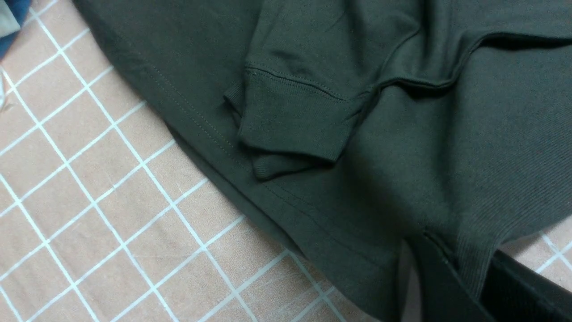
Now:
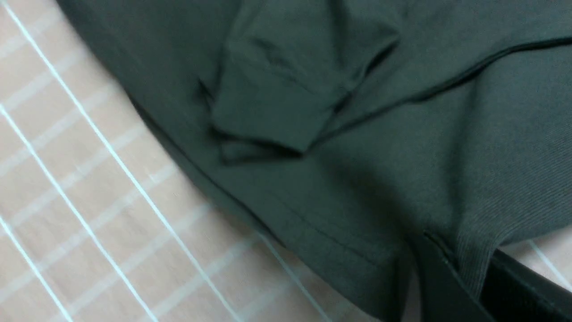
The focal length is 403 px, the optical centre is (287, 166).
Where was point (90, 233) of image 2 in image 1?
[124, 247]
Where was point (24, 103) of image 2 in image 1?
[59, 118]
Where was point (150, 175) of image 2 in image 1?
[182, 191]
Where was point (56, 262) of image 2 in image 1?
[91, 275]
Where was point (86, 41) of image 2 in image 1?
[118, 56]
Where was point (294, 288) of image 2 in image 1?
[325, 306]
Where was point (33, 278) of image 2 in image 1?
[70, 291]
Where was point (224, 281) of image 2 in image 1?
[254, 298]
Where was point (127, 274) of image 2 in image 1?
[159, 289]
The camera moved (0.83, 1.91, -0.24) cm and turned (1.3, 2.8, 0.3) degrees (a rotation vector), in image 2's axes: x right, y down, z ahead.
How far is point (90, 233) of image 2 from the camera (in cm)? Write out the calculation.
In image 1: (124, 247)
Lens distortion: small
Corrected for the turn = (124, 247) rotated by (-1.3, -2.8, -0.3) degrees = (100, 259)
Disparity in y = 259 - 233 = 26 px
Pixels from centre = 259 - 166 = 93 px
Depth = (focal length · move down - pixels from centre · move ahead) / disparity = (403 · 1.91 - 93 · (-0.24)) / 26 = (769.73 - (-22.32)) / 26 = 792.05 / 26 = 30.5 cm
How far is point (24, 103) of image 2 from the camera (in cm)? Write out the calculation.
In image 1: (59, 118)
Lens distortion: small
Corrected for the turn = (59, 118) rotated by (-1.3, -2.8, -0.3) degrees = (33, 127)
Disparity in y = 127 - 103 = 24 px
Pixels from centre = 127 - 166 = -39 px
Depth = (focal length · move down - pixels from centre · move ahead) / disparity = (403 · 1.91 - (-39) · (-0.24)) / 24 = (769.73 - 9.36) / 24 = 760.37 / 24 = 31.7 cm
